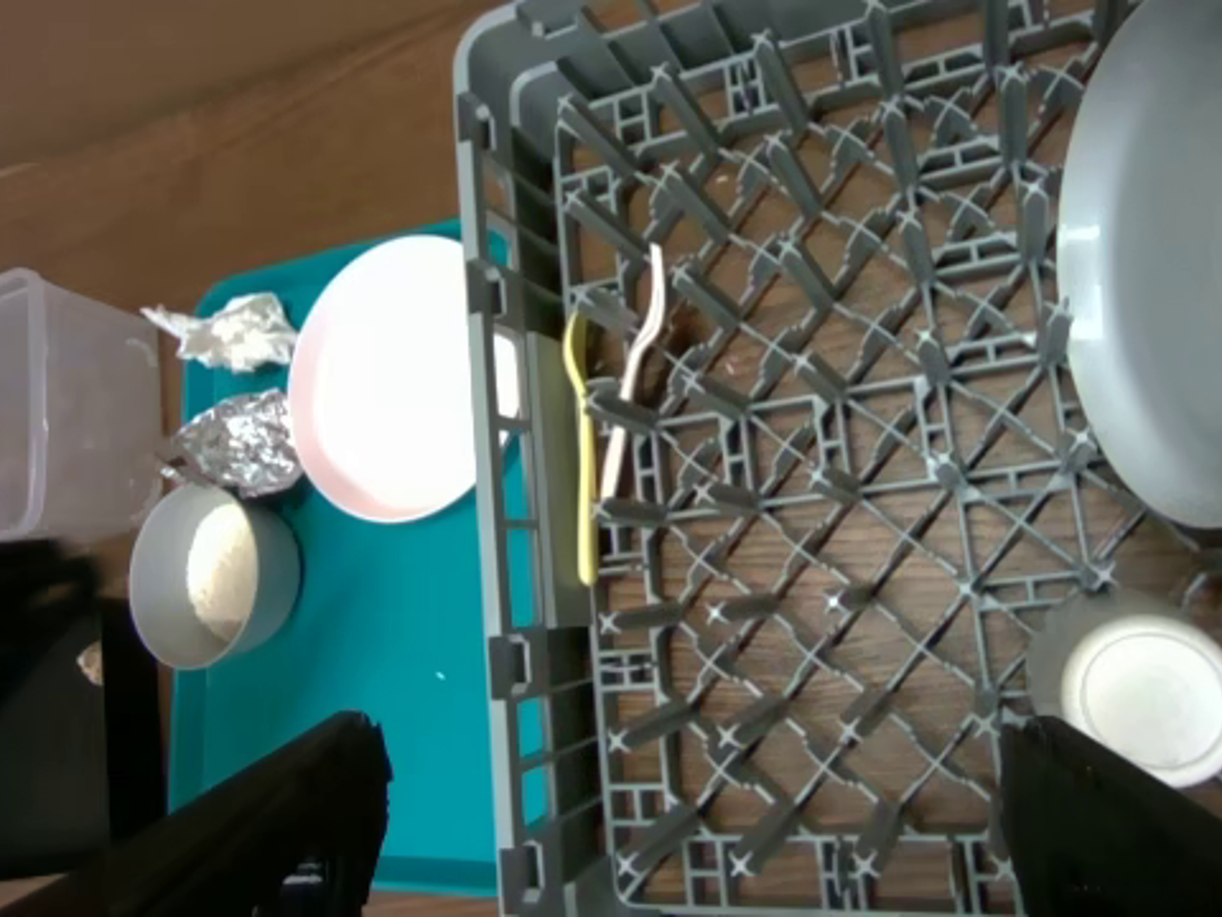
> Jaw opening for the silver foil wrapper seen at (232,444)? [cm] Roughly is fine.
7 cm
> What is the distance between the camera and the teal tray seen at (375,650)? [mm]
530 mm
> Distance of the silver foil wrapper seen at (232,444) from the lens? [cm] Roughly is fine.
56 cm
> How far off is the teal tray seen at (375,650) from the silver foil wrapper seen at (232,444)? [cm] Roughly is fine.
17 cm
